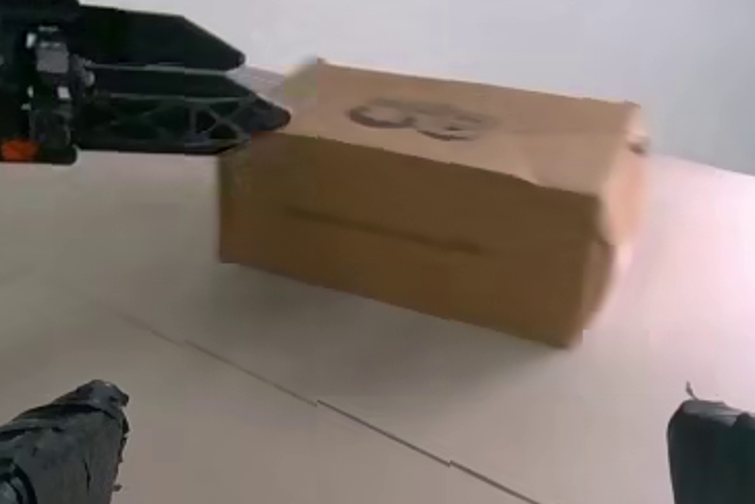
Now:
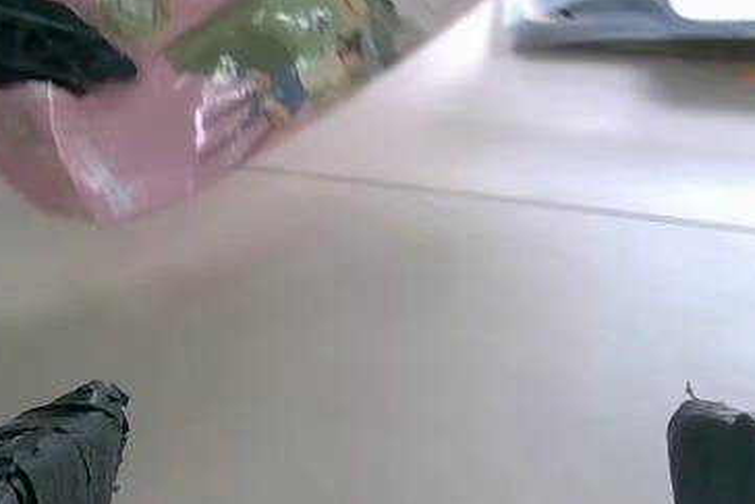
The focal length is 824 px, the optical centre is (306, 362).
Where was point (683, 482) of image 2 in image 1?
on the gripper
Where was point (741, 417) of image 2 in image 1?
on the gripper
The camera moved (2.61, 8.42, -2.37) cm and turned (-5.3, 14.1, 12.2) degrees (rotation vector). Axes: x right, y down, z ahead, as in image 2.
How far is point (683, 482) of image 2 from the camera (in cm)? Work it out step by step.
Match in image 1: it moves with the camera, so can't triangulate
Depth by eye ≈ 9.7 cm
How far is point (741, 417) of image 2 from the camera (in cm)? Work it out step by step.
Match in image 1: it moves with the camera, so can't triangulate
Depth by eye ≈ 8.6 cm
